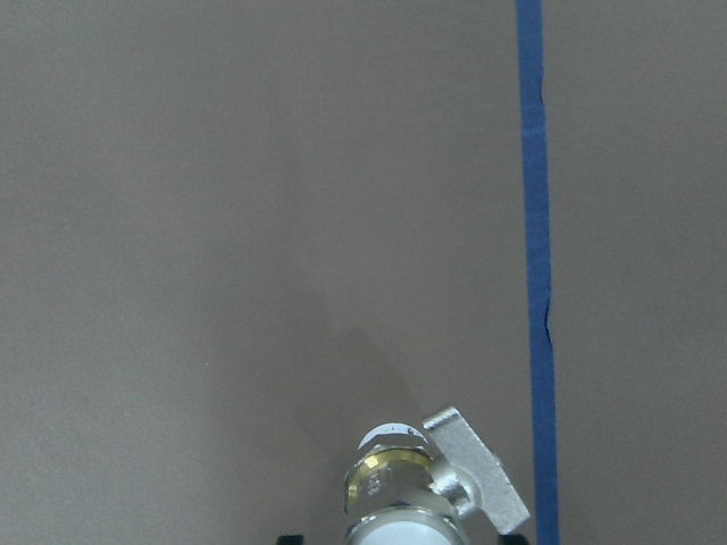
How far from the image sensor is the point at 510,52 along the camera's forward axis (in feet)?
0.70

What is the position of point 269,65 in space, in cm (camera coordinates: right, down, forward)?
(-3.8, -8.6, 21.5)

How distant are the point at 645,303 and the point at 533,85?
0.339ft

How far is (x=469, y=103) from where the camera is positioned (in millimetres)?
216

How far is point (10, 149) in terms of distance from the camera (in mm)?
221

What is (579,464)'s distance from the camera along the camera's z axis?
9.14 inches

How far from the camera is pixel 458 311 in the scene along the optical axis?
0.23m

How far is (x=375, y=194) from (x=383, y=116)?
32 mm

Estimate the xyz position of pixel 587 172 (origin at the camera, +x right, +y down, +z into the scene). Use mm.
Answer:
(93, -43, 218)

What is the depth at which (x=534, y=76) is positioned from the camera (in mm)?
214

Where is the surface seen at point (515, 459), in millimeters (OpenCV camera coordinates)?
(67, 81, 232)

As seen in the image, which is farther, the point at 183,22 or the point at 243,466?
the point at 243,466

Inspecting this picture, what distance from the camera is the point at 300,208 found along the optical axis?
22.2cm

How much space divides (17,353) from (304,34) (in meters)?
0.18

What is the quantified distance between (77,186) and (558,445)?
9.24 inches

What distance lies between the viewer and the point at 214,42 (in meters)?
0.21

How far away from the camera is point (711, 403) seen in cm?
22.8

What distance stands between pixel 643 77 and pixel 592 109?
0.02 m

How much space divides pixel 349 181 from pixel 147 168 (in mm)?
85
